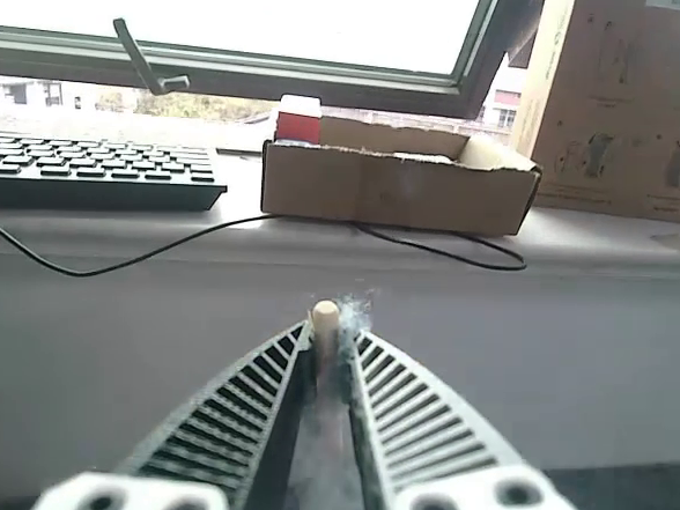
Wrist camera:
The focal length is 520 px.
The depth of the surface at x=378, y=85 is 76.4 cm.
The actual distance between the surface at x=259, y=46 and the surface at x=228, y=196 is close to 40.1 cm.
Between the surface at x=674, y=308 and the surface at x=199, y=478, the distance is 51.3 cm.
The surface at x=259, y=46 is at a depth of 70.6 cm.
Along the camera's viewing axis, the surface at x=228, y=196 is 38.4 cm out.
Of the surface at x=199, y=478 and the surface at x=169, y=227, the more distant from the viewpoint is the surface at x=169, y=227.
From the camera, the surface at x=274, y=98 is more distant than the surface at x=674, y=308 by 26.9 cm.
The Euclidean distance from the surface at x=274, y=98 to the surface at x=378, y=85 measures 15.3 cm.
